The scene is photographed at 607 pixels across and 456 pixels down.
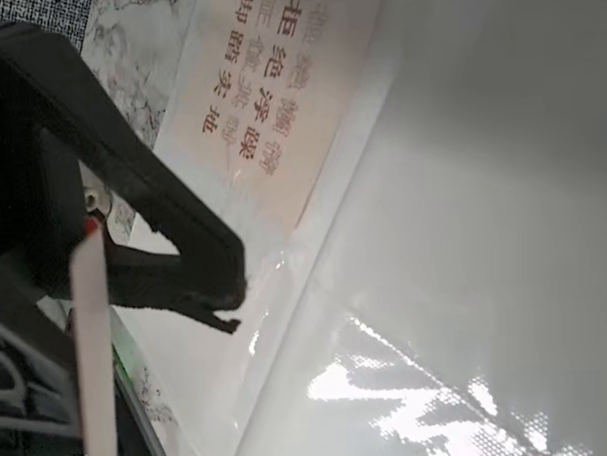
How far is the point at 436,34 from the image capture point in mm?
233

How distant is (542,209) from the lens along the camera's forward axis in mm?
193

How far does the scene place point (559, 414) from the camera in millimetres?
182

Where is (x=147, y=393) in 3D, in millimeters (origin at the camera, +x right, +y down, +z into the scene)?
(-108, 108, 401)

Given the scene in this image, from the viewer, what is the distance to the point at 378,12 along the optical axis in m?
0.257

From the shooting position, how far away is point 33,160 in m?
0.135

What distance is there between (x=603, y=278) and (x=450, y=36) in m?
0.090

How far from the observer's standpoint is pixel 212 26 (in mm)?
365

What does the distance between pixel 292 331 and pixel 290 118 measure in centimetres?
9.1

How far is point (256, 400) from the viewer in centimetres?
27.9

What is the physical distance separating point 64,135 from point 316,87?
164mm

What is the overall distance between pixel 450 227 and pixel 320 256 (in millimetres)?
59

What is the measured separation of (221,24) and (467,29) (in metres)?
0.170

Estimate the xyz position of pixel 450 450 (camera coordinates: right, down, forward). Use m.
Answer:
(0.044, 0.066, 0.202)

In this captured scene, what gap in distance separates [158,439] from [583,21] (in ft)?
1.006

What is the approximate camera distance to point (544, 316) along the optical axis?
0.188 m

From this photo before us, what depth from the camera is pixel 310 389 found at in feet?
0.824

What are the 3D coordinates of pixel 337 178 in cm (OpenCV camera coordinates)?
(1.0, -1.7, 25.7)
